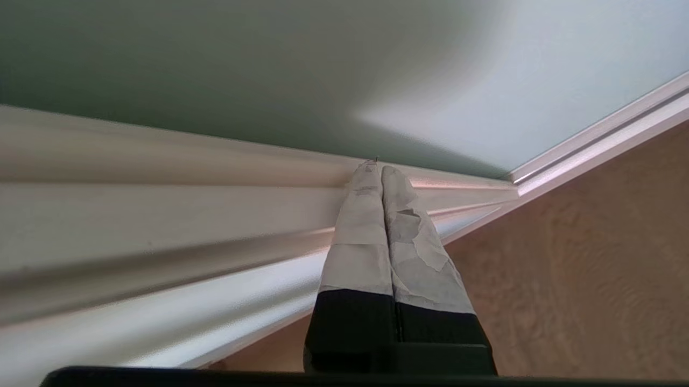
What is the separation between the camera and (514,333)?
2.176 feet

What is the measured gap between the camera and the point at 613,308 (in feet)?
1.936

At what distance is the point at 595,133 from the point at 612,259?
22.6 cm

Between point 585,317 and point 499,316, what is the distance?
143 mm

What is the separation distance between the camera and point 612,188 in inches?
23.28

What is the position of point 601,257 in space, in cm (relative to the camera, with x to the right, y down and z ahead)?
(44.4, 11.3, 59.9)

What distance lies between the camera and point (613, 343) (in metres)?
0.590

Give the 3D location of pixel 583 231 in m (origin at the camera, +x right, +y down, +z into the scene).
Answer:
(0.421, 0.068, 0.611)

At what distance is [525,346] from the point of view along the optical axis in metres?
0.655

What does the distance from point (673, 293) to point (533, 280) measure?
19.9cm

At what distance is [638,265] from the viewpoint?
57.4 centimetres

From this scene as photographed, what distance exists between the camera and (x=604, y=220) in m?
0.597

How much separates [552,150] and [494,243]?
213mm

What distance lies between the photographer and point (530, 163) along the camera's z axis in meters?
0.576

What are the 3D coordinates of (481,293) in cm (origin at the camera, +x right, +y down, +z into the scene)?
(27.1, 20.3, 69.6)

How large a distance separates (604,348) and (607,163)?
323 millimetres

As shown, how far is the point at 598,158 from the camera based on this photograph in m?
0.564

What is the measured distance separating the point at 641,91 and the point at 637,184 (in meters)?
0.185
